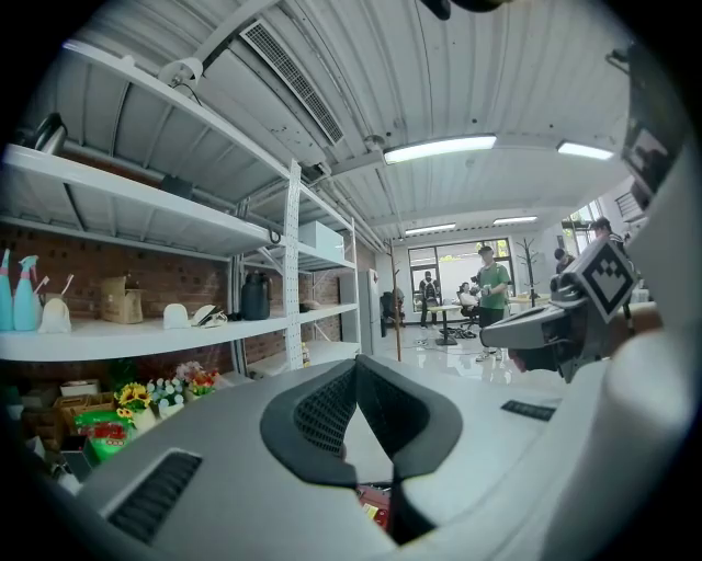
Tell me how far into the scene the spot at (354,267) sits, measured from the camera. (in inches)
68.2 in.

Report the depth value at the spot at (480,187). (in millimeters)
2438 mm.

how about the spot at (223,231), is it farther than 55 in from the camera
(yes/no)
No.

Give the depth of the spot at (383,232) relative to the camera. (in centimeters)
460.7 cm.

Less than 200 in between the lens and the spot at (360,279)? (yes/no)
Yes.

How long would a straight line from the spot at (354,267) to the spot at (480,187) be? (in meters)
2.957 m.

